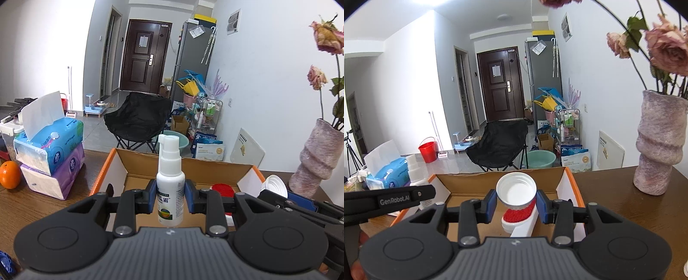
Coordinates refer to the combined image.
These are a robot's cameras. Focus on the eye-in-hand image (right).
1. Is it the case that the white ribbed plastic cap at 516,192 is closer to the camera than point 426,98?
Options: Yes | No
Yes
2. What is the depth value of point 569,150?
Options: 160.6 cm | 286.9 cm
160.6 cm
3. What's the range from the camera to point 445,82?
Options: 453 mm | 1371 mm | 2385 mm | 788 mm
2385 mm
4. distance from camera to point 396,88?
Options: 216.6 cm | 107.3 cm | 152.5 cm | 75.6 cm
216.6 cm
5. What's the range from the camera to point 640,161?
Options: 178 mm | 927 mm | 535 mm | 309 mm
309 mm
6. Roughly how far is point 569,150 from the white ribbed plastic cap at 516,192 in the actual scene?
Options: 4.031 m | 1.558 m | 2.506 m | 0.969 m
1.558 m
